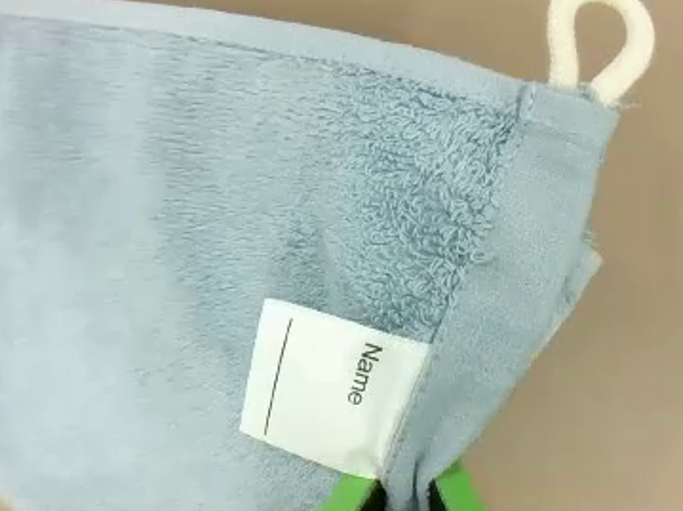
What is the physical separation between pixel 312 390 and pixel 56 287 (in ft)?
0.279

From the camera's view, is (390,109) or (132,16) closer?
(390,109)

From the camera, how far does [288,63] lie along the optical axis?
139 millimetres

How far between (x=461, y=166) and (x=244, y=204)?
0.052m

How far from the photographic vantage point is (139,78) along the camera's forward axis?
0.154 m

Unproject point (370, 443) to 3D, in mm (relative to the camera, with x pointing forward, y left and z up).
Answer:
(128, -5, -36)

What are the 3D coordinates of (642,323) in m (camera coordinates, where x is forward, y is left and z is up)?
(0.199, -0.093, -0.021)

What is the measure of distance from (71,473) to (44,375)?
33mm

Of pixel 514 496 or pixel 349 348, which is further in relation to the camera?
pixel 514 496

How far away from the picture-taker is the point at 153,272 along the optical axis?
0.165 m

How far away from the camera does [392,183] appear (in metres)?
0.129

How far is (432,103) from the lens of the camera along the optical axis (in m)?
0.123

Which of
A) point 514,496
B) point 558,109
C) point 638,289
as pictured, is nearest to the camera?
point 558,109

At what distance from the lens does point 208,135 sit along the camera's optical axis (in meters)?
0.151

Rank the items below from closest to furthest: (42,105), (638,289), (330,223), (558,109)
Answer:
(558,109), (330,223), (42,105), (638,289)

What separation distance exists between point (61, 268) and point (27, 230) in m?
0.014

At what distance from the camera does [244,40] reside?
0.143m

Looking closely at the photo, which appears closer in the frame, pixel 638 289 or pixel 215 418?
pixel 215 418

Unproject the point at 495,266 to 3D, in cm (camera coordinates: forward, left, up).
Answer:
(11.9, -2.7, -0.2)

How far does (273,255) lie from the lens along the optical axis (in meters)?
0.149

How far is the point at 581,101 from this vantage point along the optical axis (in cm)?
11.1

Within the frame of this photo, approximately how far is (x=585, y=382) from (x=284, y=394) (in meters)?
0.115
